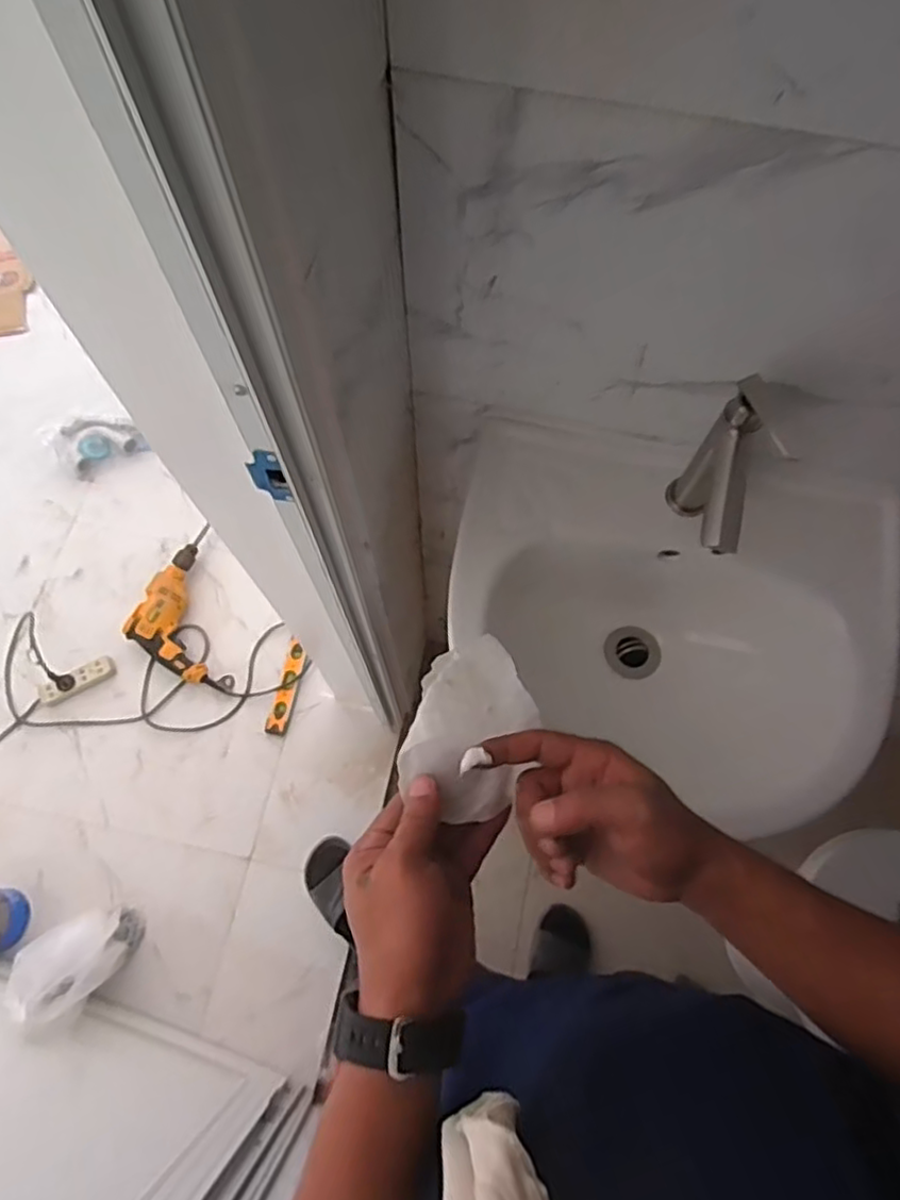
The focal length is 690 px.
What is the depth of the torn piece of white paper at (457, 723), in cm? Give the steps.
Edge pixels: (504, 648), (442, 819)
Real size ≈ 11.6 cm
Size in the image = sqrt((504 - 442)^2 + (819 - 648)^2) = 182 px
Distance from the camera = focal length * real size / size in the image = 690 * 11.6 / 182 = 44.0 cm
